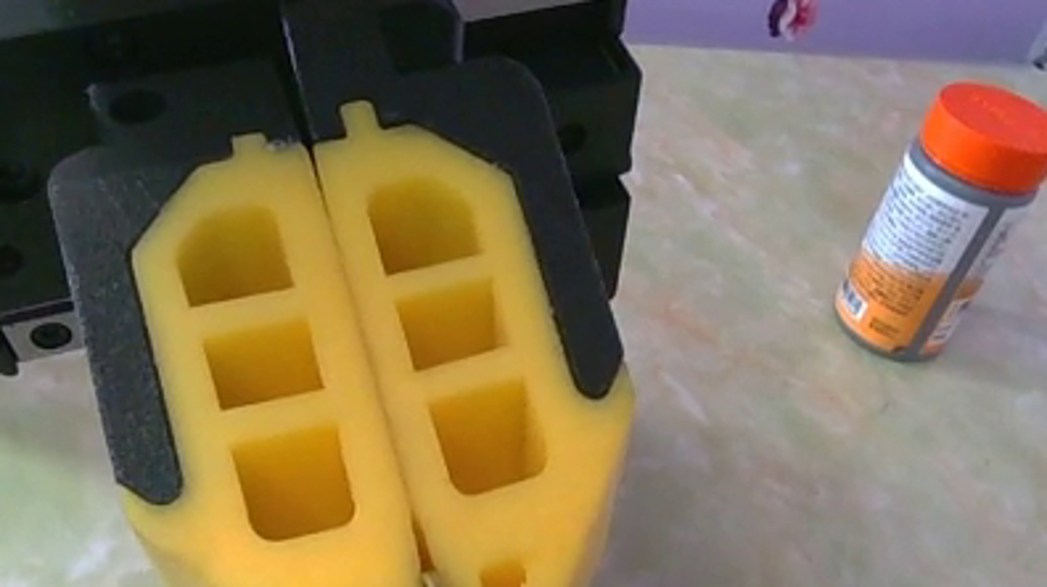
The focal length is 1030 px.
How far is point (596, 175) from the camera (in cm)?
16.1
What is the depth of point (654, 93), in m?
0.589
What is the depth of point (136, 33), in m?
0.117
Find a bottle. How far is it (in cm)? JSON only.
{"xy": [982, 159], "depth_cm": 38.3}
